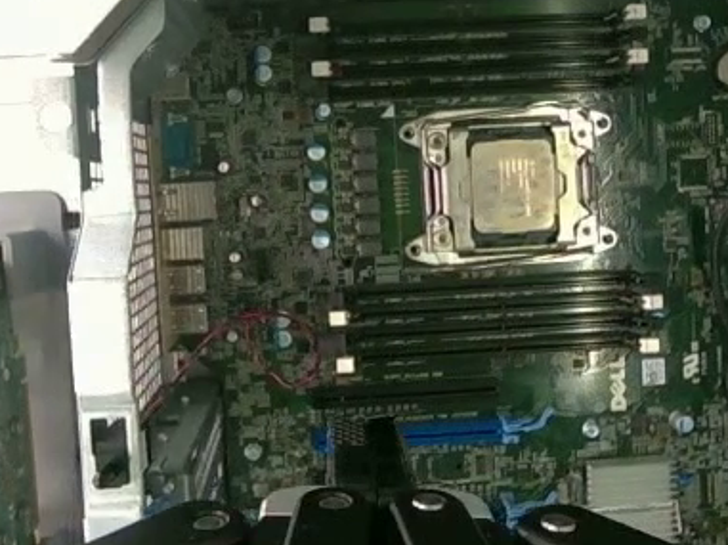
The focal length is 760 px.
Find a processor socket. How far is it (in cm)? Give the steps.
Location: (513, 182)
Opposite edges: (423, 188), (593, 180)
Span in pixels = sqrt((593 - 423)^2 + (188 - 180)^2) = 170 px
Physical span: about 8.1 cm
Distance = focal length * physical span / span in pixels = 760 * 8.1 / 170 = 36.2 cm
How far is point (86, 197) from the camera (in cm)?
22.2
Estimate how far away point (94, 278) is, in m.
0.209
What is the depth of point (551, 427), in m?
0.366
